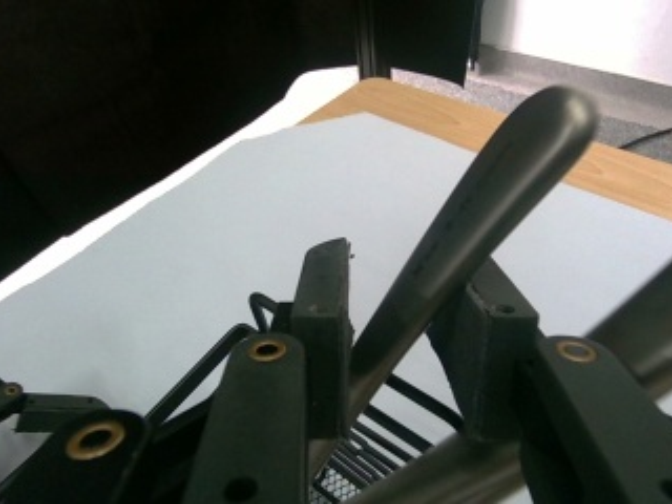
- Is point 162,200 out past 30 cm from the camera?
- Yes.
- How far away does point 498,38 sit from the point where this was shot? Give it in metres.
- Somewhere near 1.760 m.
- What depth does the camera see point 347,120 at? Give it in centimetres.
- 45.1 cm, roughly.
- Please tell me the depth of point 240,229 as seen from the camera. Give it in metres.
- Somewhere near 0.363 m.
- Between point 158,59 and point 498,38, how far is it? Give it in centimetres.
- Estimated: 130.3 cm.
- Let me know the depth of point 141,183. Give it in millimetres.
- Around 1216 mm.
